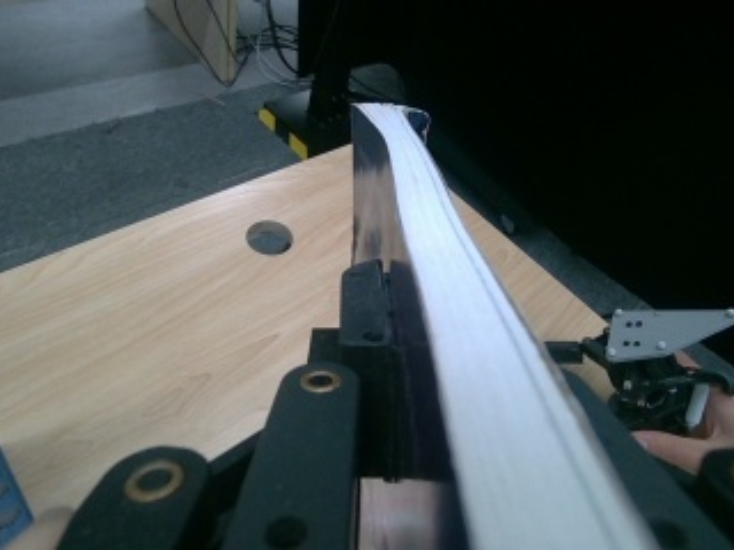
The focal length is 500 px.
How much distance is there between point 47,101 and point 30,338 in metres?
1.377

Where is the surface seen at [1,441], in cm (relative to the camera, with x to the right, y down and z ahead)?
(-26.4, 12.0, 34.8)

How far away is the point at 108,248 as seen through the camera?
47.1 cm

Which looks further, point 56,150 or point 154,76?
point 154,76

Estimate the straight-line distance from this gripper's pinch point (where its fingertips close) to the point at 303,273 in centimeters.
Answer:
40.5

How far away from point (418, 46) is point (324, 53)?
30.8 centimetres

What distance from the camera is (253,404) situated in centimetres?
41.1

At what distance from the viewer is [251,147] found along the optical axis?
1552mm

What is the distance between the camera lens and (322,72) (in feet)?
5.077

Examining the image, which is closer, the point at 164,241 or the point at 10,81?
the point at 164,241

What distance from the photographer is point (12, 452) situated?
0.345m

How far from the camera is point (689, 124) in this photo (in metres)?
1.024

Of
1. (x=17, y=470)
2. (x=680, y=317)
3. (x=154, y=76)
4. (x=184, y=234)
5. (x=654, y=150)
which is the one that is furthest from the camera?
(x=154, y=76)

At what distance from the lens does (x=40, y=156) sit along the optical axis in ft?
4.296

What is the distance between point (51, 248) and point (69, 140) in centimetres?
40.6

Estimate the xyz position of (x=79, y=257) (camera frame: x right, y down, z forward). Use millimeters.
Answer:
(-271, -16, 457)

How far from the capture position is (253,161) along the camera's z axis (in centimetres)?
151.3

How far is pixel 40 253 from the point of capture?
3.695 feet

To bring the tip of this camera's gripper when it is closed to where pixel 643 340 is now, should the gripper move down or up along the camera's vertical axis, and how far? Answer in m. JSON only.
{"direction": "down", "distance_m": 0.043}

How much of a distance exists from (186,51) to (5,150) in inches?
29.52

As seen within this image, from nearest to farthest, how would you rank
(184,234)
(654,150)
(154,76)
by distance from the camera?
(184,234), (654,150), (154,76)

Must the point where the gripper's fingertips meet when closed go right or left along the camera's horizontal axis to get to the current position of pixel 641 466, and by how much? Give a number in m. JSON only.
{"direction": "right", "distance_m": 0.025}

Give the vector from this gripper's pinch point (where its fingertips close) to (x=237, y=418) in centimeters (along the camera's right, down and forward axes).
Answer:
(-11.3, 11.0, 28.8)

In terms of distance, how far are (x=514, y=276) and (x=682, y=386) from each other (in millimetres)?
231

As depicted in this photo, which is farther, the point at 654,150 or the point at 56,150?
the point at 56,150

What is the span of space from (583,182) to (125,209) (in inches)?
46.30

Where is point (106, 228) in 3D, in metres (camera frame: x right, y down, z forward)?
(-0.650, -0.117, 1.215)
